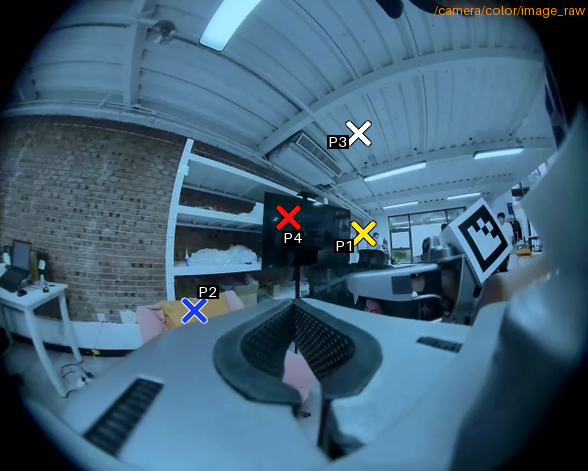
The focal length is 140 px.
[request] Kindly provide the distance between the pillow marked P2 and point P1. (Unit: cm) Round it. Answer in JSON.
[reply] {"value_cm": 546}
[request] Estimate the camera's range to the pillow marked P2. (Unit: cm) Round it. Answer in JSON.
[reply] {"value_cm": 58}
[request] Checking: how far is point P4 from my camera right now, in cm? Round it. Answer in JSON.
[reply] {"value_cm": 136}
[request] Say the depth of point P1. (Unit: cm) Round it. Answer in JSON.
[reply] {"value_cm": 497}
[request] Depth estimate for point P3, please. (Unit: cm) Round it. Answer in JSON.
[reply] {"value_cm": 182}
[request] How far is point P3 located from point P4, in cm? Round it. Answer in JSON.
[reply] {"value_cm": 187}
